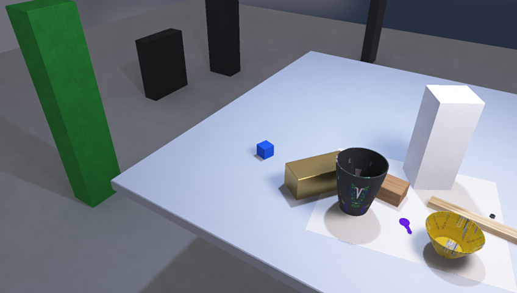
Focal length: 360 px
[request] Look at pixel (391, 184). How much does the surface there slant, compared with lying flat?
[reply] 0°
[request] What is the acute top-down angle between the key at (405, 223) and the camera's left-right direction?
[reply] 84°
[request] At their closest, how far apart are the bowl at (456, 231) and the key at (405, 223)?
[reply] 36 mm
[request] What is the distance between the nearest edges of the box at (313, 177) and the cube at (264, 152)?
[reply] 98 mm
